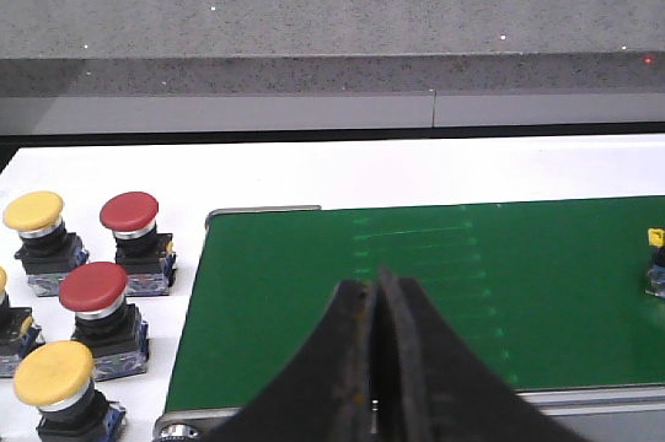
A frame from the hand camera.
If the robot grabbed at the view's centre and missed the yellow button at (51, 376), which way should the next attempt move, left or right? left
If one sentence says the yellow button at (51, 376) is not left of centre and another says the yellow button at (51, 376) is not right of centre, which sentence is correct, the first or the second? the second
After applying np.flipud to the image, which would appear lower, the red button at (92, 287) or the yellow button at (51, 376)? the red button
